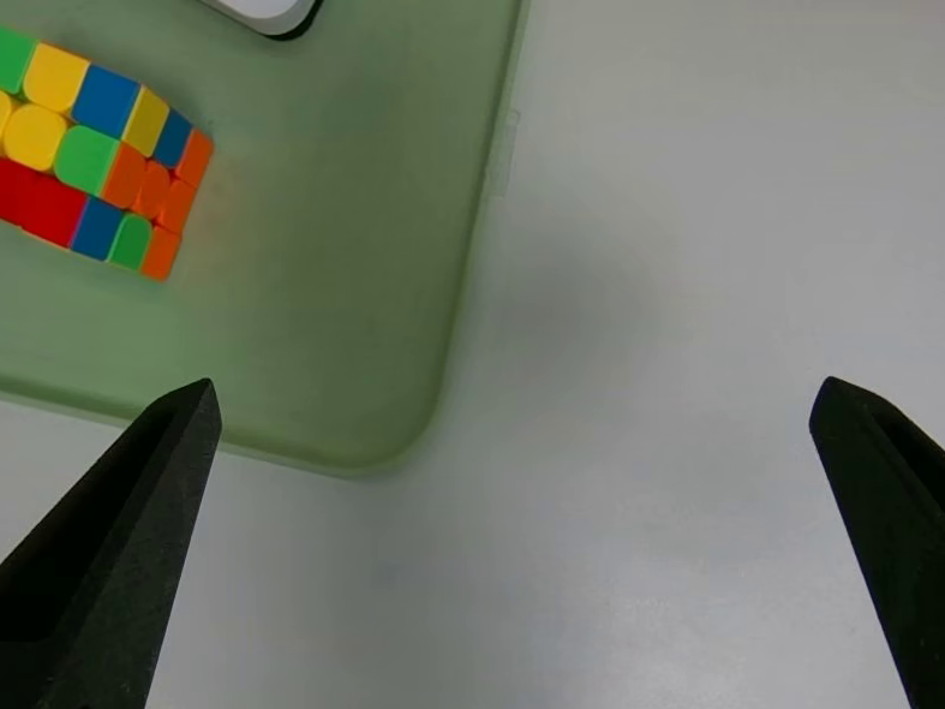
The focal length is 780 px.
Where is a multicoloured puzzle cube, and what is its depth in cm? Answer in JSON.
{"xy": [73, 158], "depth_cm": 23.4}
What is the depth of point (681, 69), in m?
0.267
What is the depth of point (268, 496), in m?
0.288
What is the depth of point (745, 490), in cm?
26.7
